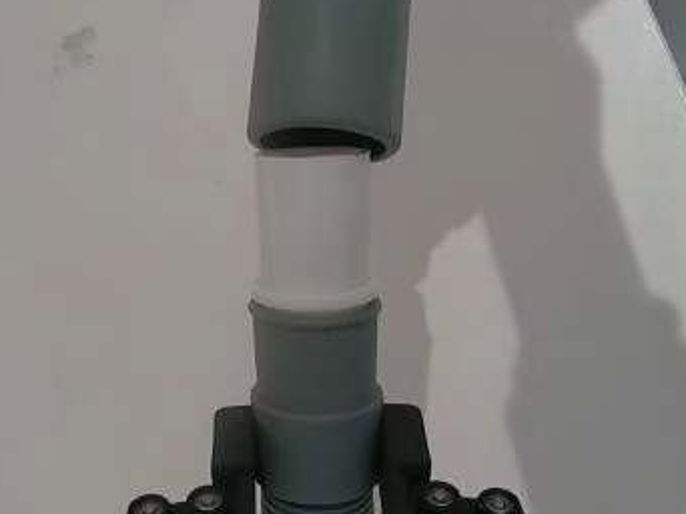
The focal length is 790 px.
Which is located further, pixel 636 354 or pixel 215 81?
pixel 215 81

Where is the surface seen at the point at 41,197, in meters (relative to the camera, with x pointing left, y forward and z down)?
(0.126, 0.325, -0.025)

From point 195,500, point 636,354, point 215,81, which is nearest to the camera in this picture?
point 195,500

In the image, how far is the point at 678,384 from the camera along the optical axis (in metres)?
0.250

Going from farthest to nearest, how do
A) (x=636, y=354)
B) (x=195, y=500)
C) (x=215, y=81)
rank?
(x=215, y=81), (x=636, y=354), (x=195, y=500)

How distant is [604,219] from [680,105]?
41 mm

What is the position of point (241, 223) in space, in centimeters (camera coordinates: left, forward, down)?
(3.8, 29.4, -1.2)

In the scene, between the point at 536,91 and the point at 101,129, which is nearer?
the point at 536,91

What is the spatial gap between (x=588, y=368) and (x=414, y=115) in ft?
0.338

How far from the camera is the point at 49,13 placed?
0.334m

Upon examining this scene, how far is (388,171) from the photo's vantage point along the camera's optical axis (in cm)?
28.2

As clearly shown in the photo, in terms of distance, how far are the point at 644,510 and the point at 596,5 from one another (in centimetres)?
16.1

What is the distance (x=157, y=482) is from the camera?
0.962 feet

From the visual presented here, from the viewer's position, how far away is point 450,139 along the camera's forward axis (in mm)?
276

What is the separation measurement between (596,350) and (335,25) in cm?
15.3

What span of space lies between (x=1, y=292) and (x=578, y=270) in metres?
0.232

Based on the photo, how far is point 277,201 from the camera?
6.26 inches

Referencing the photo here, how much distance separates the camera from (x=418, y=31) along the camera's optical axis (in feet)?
0.926

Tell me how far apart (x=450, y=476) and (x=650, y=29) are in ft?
0.512

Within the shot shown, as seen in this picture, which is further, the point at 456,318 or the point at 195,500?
the point at 456,318

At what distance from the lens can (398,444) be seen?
16.3cm

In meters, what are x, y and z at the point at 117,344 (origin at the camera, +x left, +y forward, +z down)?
(0.089, 0.306, 0.034)

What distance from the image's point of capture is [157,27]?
1.032 feet
